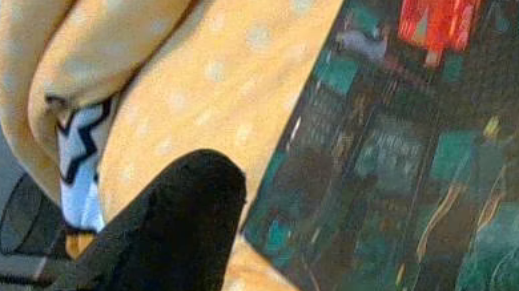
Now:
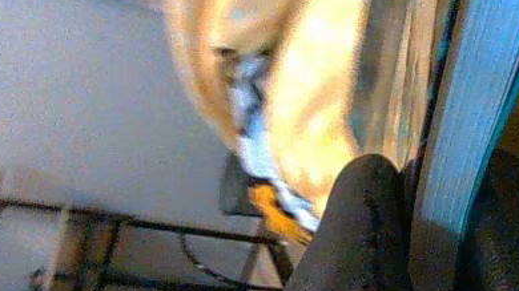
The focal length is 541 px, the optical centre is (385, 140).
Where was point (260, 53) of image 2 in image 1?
[97, 106]
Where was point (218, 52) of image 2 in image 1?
[47, 98]
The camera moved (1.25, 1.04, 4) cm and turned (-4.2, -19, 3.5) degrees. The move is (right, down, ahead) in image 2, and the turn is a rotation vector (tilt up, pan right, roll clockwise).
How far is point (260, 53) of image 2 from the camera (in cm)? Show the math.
In image 1: (97, 106)
Lens distortion: small
Corrected for the turn = (97, 106) rotated by (4.2, 19, -3.5) degrees = (296, 82)
Parallax in x = 296 - 260 = 36 px
Pixels from centre = 296 - 385 = -89 px
Depth = (focal length * move right - pixels from centre * move ahead) / parallax = (541 * 1.25 - (-89) * 4) / 36 = (676.25 - (-356)) / 36 = 1032.25 / 36 = 28.7 cm
